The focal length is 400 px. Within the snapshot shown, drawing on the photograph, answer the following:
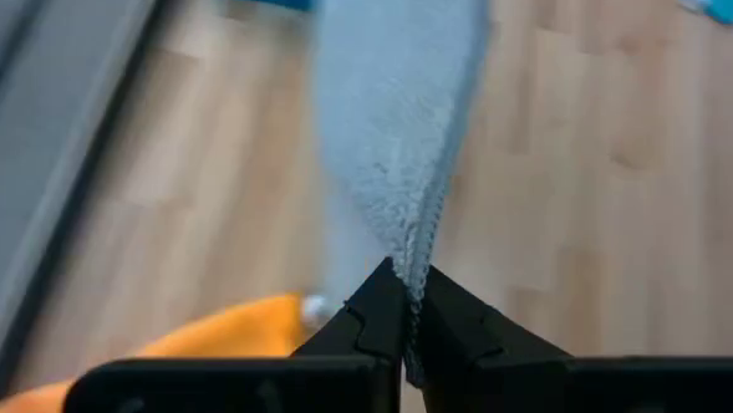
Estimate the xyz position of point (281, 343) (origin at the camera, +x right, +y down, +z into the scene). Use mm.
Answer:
(-69, 112, 327)

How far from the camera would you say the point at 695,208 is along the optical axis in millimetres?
377

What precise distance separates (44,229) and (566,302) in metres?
0.488

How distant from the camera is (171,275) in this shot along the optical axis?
0.368 metres

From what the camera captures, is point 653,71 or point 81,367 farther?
point 653,71

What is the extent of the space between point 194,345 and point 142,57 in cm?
30.5

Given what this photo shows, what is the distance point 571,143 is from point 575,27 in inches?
5.38

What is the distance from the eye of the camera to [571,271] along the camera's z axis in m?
0.365

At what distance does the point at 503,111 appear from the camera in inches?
15.99

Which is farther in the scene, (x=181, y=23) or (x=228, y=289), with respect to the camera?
(x=181, y=23)

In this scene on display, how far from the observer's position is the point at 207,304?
36.1cm

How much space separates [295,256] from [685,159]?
389mm

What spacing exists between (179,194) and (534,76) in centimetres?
37.7

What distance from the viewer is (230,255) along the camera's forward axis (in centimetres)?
37.2

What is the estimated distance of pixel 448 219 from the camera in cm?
37.8

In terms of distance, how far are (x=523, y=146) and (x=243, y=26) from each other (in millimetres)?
322

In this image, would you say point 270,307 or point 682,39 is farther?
point 682,39

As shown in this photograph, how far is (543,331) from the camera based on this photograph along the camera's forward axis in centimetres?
35.2

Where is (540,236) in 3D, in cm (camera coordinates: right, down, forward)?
(16.2, 2.8, 37.3)

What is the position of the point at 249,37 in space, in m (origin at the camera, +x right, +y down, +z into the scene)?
(-0.126, -0.182, 0.432)

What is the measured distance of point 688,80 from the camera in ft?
1.351
